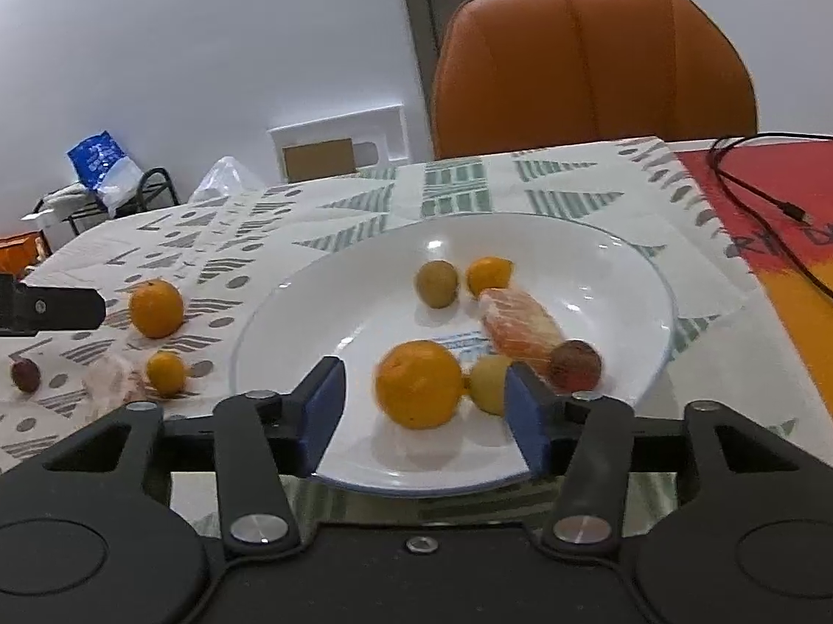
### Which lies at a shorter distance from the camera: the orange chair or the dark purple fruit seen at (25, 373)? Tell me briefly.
The nearer one is the dark purple fruit.

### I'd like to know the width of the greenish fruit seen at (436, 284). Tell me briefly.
2.6 cm or so.

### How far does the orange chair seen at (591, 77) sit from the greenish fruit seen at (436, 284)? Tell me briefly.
approx 58.3 cm

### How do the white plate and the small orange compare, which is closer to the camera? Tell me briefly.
Pretty sure it's the white plate.

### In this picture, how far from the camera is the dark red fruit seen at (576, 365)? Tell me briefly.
Its depth is about 22.3 cm.

